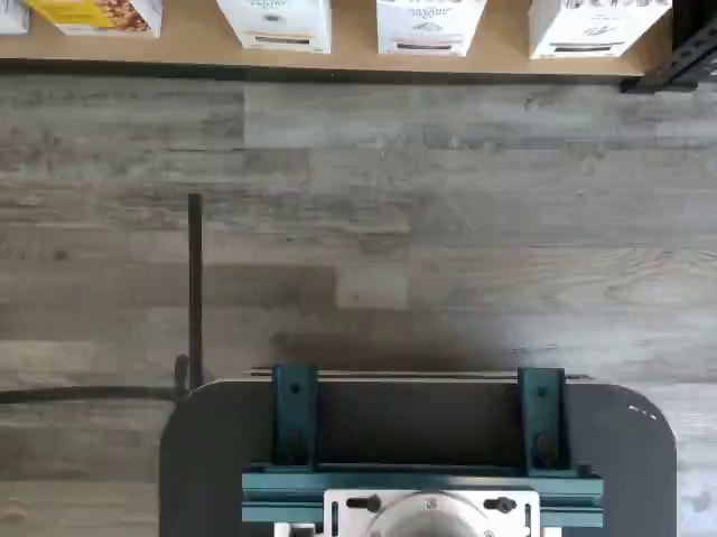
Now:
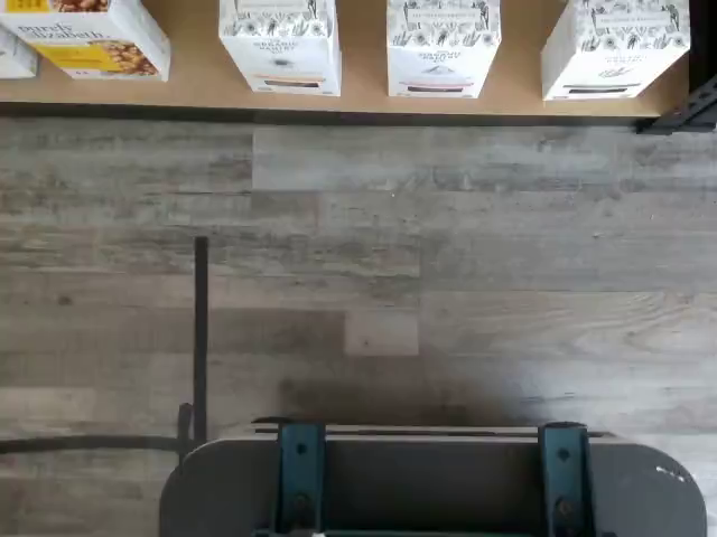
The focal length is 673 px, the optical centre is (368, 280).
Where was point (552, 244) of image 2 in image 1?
[538, 201]
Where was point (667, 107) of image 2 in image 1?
[650, 67]
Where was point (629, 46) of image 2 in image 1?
[612, 4]
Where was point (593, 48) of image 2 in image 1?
[577, 5]
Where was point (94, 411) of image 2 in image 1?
[93, 363]
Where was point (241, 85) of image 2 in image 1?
[232, 41]
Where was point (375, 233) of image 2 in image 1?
[366, 190]
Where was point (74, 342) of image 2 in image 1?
[71, 297]
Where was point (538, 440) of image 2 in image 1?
[518, 381]
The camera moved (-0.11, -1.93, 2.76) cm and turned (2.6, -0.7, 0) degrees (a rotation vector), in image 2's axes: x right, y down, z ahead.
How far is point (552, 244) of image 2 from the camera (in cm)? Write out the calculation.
Match in image 1: (538, 201)
Lens distortion: small
With the camera's turn undone = (538, 201) rotated by (-2.6, 0.7, 0) degrees = (546, 232)
Parallax in y = 232 - 244 = -12 px
Pixels from centre = 232 - 280 = -48 px
Depth = (focal length * move down - pixels from centre * move ahead) / parallax = (673 * (-1.93) - (-48) * 2.76) / (-12) = (-1298.89 - (-132.48)) / (-12) = -1166.41 / (-12) = 97.2 cm
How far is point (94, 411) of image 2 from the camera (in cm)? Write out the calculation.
Match in image 1: (93, 363)
Lens distortion: small
With the camera's turn undone = (93, 363) rotated by (-2.6, 0.7, 0) degrees = (101, 394)
Parallax in y = 394 - 411 = -17 px
Pixels from centre = 394 - 280 = 114 px
Depth = (focal length * move down - pixels from centre * move ahead) / parallax = (673 * (-1.93) - 114 * 2.76) / (-17) = (-1298.89 - 314.64) / (-17) = -1613.53 / (-17) = 94.9 cm
